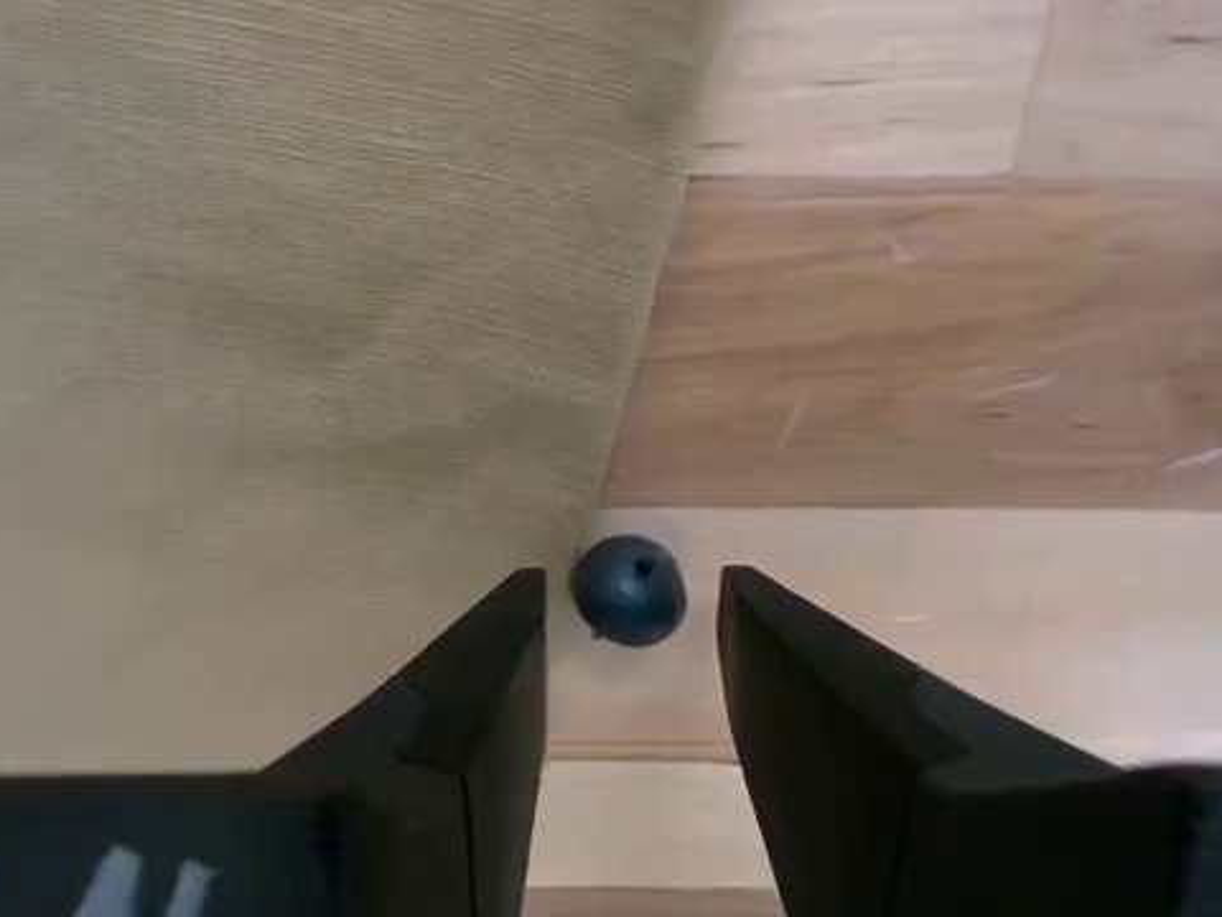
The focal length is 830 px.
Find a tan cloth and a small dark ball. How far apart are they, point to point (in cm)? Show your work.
Tan cloth: pixel (197, 258), depth: about 9.5 cm
Small dark ball: pixel (627, 571), depth: about 11.2 cm
Difference across the image: about 6.4 cm
Depth difference = 11.2 - 9.5 = 1.7 cm
Distance = sqrt(difference across the image^2 + depth difference^2) = sqrt(6.4^2 + 1.7^2) = 6.6 cm
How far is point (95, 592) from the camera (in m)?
0.118
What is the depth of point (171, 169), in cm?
8.9
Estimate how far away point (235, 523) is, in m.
0.113
